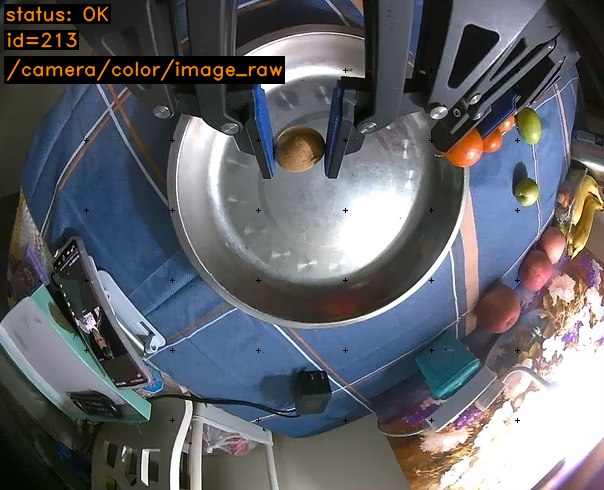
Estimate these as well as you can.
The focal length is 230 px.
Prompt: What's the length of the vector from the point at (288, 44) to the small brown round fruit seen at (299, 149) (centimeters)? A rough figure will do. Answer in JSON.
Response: {"result_cm": 8}

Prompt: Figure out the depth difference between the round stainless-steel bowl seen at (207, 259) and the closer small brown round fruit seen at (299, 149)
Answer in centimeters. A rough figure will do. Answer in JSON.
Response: {"result_cm": 5}

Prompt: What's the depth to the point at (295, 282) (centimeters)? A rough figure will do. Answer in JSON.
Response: {"result_cm": 20}

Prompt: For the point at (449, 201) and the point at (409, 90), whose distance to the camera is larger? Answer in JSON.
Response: {"result": "point at (449, 201)"}

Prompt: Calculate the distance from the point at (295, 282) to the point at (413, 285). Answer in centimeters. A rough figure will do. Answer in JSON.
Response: {"result_cm": 11}

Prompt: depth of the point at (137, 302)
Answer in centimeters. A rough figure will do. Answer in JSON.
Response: {"result_cm": 19}

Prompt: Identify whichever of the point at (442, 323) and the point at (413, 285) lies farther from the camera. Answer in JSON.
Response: {"result": "point at (442, 323)"}

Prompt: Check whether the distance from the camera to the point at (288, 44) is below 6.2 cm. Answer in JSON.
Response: {"result": false}

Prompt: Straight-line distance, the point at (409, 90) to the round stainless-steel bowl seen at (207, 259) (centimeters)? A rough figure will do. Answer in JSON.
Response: {"result_cm": 15}

